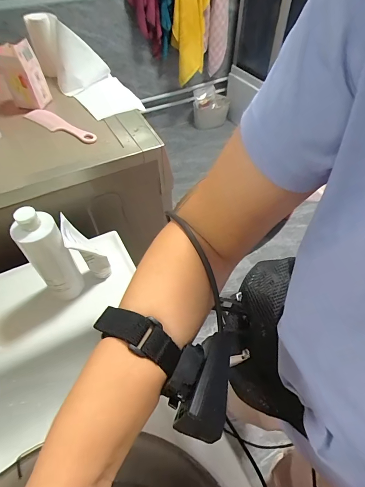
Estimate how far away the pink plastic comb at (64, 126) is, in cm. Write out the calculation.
Edges: (30, 111), (93, 143)
Actual size ≈ 15.8 cm
Size in pixels = √((93 - 30)² + (143 - 111)²) = 71 px
Focal length ≈ 290 px
Distance from the camera = focal length · actual size / size in pixels = 290 · 15.8 / 71 = 64.5 cm
